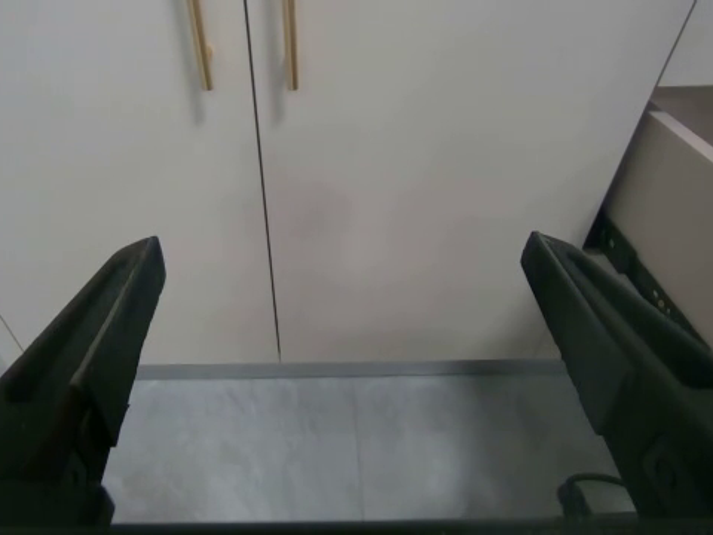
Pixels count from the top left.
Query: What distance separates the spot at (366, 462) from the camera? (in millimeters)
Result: It's about 683mm away.
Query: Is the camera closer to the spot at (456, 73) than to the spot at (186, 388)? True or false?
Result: True
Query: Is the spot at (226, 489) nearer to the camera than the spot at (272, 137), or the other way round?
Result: The spot at (272, 137), I think.
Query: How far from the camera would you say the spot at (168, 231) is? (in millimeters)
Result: The spot at (168, 231) sits about 482mm away.
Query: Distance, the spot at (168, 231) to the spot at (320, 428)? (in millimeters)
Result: It's about 384mm.
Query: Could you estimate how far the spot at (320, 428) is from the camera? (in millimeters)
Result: About 711mm.
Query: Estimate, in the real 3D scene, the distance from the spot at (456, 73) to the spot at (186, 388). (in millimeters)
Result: Approximately 601mm.
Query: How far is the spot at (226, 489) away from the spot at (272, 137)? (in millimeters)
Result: Straight line: 491mm.
